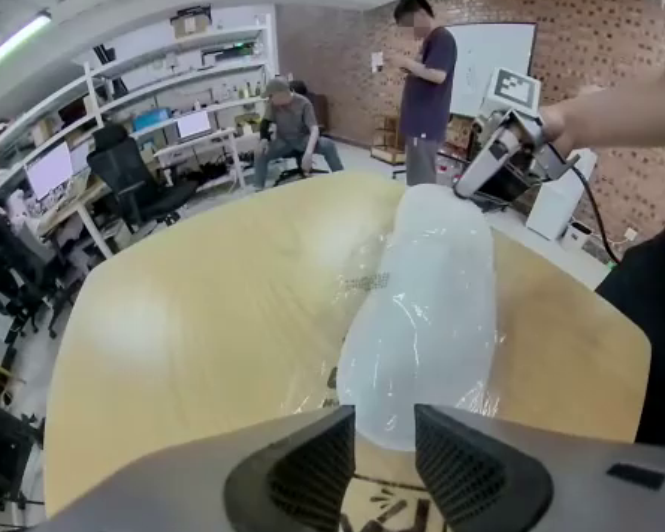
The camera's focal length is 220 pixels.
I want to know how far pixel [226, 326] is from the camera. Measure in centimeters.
Roughly 19.3 centimeters.
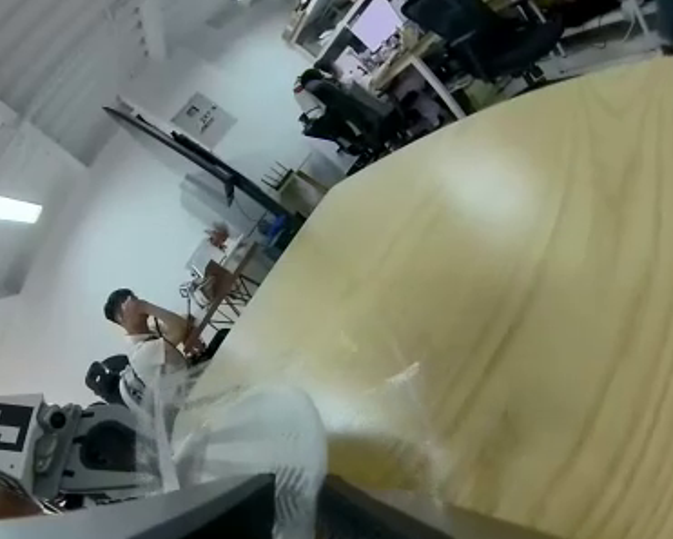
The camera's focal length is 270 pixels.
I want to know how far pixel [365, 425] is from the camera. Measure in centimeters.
Roughly 12.8 centimeters.
